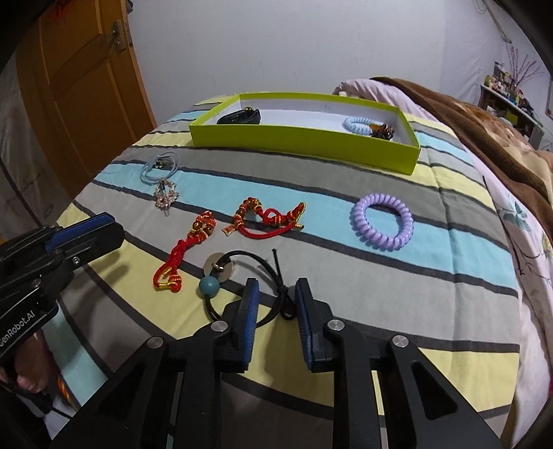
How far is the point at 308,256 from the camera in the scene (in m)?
0.141

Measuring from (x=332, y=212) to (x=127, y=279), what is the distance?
0.571ft

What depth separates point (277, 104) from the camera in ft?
1.043

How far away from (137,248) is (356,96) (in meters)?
0.691

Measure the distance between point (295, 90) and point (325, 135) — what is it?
3.892 ft

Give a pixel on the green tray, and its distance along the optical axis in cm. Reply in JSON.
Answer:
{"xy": [304, 145], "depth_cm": 21.0}

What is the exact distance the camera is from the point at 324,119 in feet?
0.930

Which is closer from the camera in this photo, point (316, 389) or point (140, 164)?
point (316, 389)

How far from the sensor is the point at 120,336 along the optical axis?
10.7cm

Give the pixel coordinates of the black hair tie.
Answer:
[242,273]

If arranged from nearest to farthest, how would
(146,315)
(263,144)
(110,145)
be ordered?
(146,315)
(263,144)
(110,145)

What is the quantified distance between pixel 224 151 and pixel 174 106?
120.3 cm

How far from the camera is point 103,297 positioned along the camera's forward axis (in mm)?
127

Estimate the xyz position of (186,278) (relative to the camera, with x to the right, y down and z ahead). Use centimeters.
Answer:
(-6.2, 3.2, 13.7)

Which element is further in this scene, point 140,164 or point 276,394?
point 140,164

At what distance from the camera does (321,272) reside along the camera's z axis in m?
0.133

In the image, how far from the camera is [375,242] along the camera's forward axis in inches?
5.55

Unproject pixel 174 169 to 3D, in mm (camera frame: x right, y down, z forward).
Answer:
(-122, -77, 231)

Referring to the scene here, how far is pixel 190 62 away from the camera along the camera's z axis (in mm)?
855
